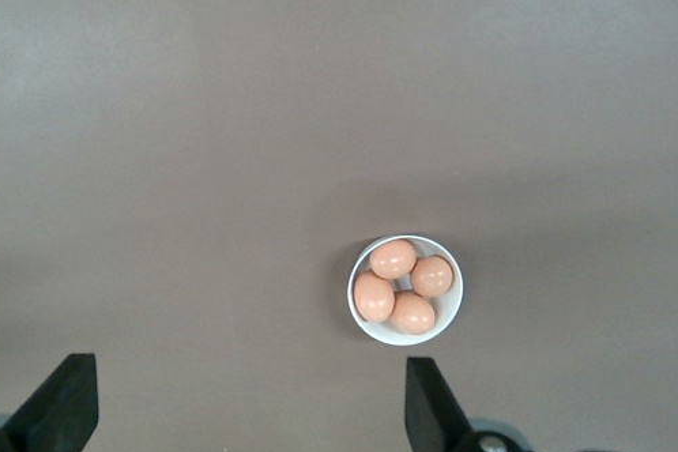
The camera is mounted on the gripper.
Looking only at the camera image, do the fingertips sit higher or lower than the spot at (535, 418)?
Higher.
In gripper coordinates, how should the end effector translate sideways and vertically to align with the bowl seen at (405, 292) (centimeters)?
Right 13.4 centimeters, then down 10.5 centimeters.
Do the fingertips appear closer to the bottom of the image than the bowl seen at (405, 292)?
Yes.
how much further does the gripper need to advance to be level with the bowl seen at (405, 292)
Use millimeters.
Roughly 376 millimeters.
